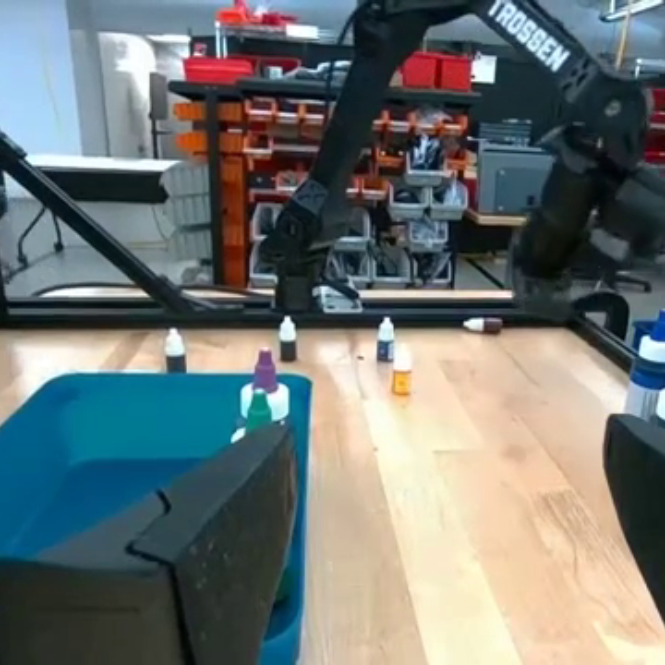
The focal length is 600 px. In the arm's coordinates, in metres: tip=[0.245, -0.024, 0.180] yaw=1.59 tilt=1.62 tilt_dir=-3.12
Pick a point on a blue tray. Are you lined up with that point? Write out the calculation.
Blue tray: pixel (108, 433)
Where the gripper would land, going straight down: below the picture
Gap right in the picture ~ -0.218 m
Gap up in the picture ~ 0.298 m
Picture right, in the arm's axes = (cos(yaw), sin(yaw)) = (cos(1.59), sin(1.59)) = (-0.019, 1.000)
Picture up, in the arm's axes = (-sin(yaw), cos(yaw)) = (-1.000, -0.019)
Move = gap right * picture right + gap up * picture up = -0.218 * (-0.019, 1.000) + 0.298 * (-1.000, -0.019) = (-0.294, -0.224) m
Goal = tip + move = (0.245, -0.024) + (-0.294, -0.224) = (-0.049, -0.248) m
Length of the move = sqrt((-0.294)**2 + (-0.224)**2) = 0.370 m
Lined up (within 0.02 m)? 0.370 >= 0.02, so no
